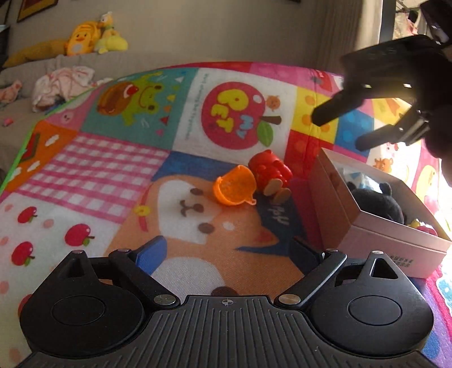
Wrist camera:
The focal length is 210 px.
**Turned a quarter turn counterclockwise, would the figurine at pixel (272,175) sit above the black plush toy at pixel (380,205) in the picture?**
No.

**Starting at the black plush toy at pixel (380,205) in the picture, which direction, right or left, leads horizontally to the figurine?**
Left.

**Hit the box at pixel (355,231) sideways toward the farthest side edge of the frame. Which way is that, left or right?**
Left.

